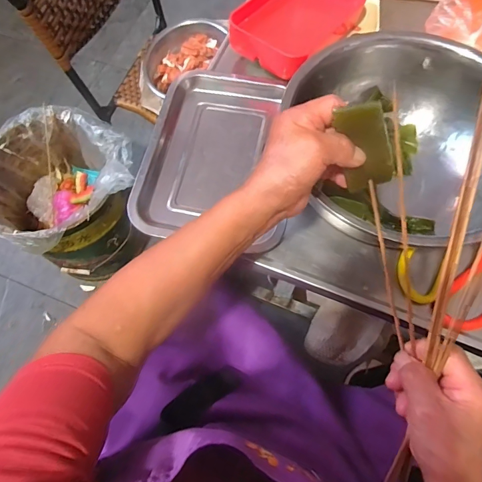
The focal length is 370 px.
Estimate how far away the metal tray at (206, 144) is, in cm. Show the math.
Endpoints: (224, 75), (163, 237)
True size ≈ 22.4 cm
Size in the image = √((224 - 163)² + (237 - 75)²) = 173 px
Depth = focal length · true size / size in the image = 370 · 22.4 / 173 = 47.9 cm
